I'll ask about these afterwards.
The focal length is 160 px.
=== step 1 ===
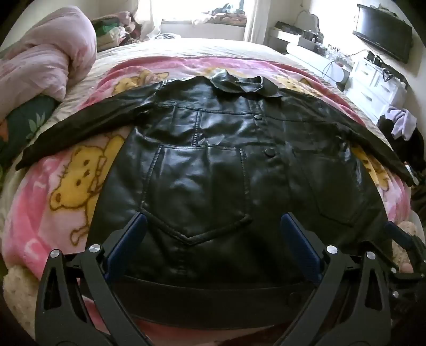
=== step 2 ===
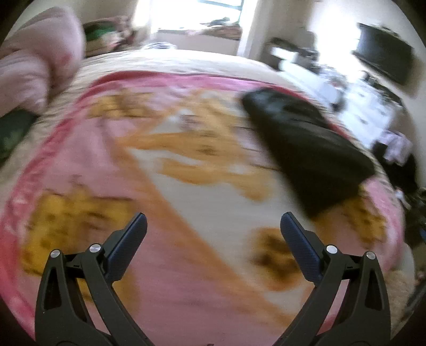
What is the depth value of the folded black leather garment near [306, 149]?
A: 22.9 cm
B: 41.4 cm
A
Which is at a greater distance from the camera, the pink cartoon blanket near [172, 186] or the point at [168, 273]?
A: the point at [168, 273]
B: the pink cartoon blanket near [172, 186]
B
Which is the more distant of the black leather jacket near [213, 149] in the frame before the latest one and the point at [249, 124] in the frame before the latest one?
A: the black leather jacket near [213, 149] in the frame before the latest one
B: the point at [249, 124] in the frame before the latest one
B
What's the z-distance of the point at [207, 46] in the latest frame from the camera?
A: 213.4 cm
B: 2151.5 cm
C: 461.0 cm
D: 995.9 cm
A
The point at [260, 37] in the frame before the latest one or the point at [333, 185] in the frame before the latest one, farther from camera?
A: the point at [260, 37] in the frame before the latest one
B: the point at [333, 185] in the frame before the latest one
A
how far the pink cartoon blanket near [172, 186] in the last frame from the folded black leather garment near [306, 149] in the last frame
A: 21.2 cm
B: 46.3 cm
A
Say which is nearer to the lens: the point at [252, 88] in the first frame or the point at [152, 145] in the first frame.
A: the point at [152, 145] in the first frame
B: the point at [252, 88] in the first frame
A
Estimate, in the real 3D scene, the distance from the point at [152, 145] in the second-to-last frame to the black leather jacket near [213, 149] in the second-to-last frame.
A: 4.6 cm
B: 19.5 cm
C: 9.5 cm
C
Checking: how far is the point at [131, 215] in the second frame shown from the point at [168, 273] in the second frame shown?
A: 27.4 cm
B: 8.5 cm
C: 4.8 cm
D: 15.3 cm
B
